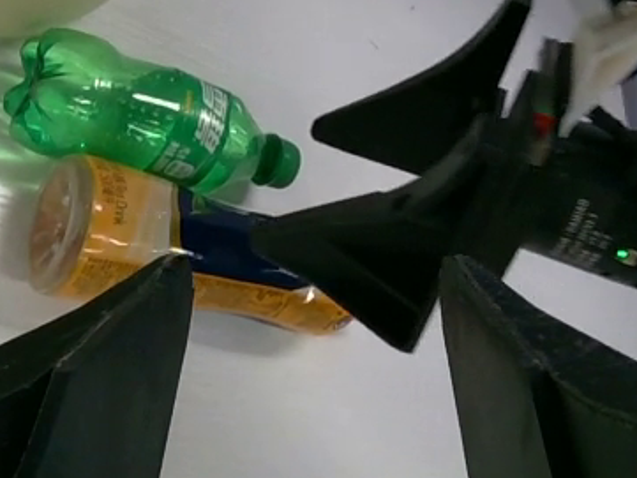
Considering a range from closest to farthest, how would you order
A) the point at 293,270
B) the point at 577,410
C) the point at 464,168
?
1. the point at 577,410
2. the point at 464,168
3. the point at 293,270

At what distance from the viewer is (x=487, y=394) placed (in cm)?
10.3

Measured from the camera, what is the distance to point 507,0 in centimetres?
28.0

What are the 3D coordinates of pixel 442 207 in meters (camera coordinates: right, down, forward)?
(0.041, -0.011, 0.227)

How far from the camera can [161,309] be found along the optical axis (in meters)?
0.128

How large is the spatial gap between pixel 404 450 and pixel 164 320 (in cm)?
37.0

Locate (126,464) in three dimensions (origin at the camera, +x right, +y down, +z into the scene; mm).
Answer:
(-30, 35, 110)

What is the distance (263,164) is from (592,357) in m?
0.323

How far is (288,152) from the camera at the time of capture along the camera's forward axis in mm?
397

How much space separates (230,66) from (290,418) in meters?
0.221

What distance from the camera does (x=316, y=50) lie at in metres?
0.496

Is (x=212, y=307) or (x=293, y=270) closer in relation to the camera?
(x=293, y=270)

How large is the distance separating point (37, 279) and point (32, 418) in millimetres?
252

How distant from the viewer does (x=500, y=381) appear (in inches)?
3.74

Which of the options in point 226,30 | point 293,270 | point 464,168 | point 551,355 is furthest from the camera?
point 226,30

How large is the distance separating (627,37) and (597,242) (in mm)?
78

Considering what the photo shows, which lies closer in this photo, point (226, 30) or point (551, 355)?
point (551, 355)

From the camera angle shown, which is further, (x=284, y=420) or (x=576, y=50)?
(x=284, y=420)

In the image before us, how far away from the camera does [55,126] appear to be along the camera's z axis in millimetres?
312

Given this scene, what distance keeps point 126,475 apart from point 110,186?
0.679 ft

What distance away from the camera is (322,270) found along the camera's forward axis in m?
0.274

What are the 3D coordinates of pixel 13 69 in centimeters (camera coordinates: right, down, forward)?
(-15.2, -8.5, 34.2)

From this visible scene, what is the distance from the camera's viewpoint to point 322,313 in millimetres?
379
